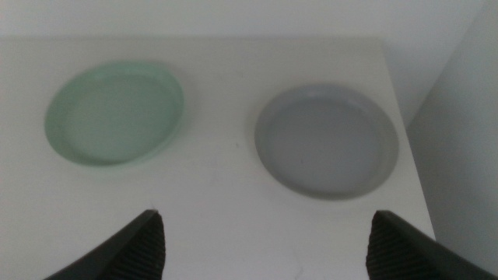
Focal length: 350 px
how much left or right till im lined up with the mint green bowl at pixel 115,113 left: 7.8 in
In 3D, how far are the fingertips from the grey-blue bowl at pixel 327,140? around 14.6 in
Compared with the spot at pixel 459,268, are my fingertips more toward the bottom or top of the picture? top
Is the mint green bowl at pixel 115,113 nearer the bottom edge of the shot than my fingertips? no
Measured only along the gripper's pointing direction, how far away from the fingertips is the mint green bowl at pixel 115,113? around 15.0 in
